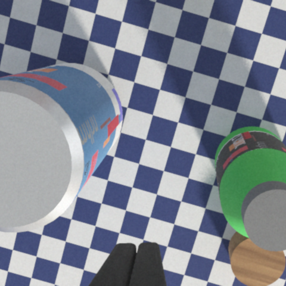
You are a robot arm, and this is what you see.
What distance separates the can at [23, 144] from the camera? Use mm. Digits only.
Answer:
199
Depth reading at the bottle at [263, 189]? Use mm. Digits only.
Answer:
223
can u tell if the cylinder at [254, 262] is left or right of gripper
Answer:
right
How much lateral travel brings the tool tip in line with the can at [23, 144]? Use mm. Digits only. Use signs: + is left.
Answer:
+52
How far to the left or right of where the gripper is pointing is the bottle at [263, 189]? Use mm. Digits only. Use signs: + is left.
Answer:
-49
In the direction the gripper is pointing, how far off is the cylinder at [254, 262]? Use mm. Digits only.
Answer:
167
up or down, tool frame, gripper line to the cylinder at [254, 262], how far
Use mm. Digits only. Count up as positive.
Answer:
-81
